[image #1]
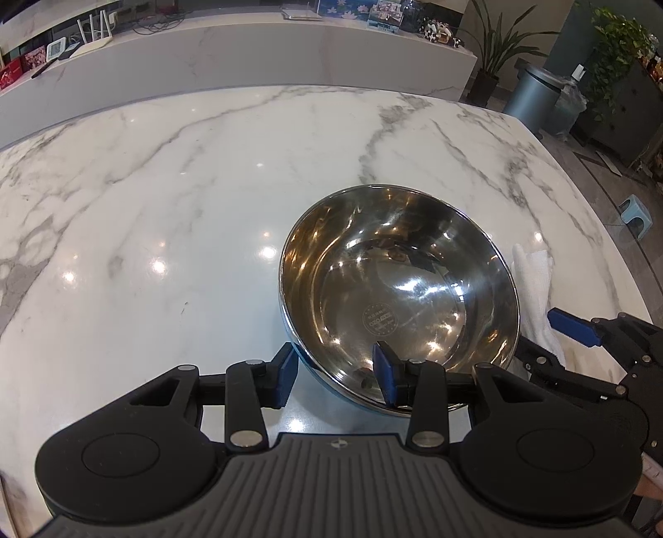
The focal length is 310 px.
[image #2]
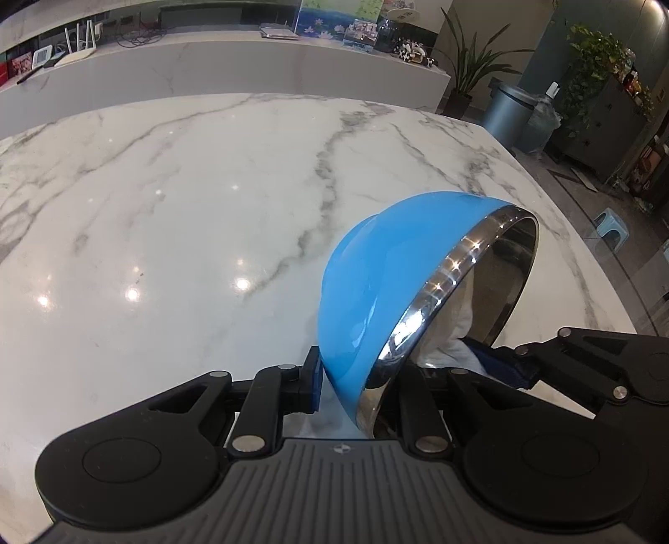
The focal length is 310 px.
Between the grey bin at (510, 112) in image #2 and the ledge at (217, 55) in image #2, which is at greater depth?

grey bin

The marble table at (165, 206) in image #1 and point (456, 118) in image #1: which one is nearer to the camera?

marble table at (165, 206) in image #1

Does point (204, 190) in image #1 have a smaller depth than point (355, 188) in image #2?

yes

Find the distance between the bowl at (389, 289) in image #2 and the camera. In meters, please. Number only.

0.096

